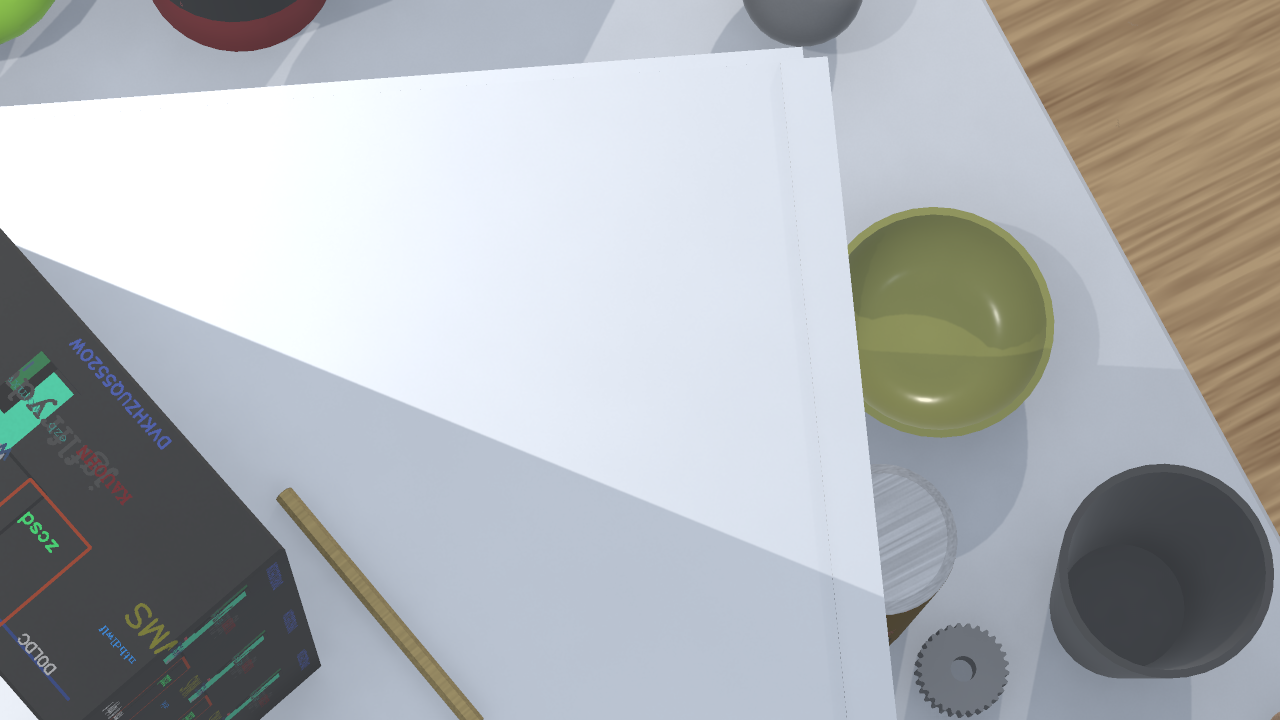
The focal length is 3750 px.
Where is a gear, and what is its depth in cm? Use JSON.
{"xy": [980, 663], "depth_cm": 141.2}
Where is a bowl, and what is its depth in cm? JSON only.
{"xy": [947, 321], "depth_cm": 144.5}
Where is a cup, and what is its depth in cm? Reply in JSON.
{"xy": [1160, 575], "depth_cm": 142.9}
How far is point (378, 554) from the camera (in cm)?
101.4
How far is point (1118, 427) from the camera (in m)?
1.444
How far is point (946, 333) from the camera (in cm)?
144.4
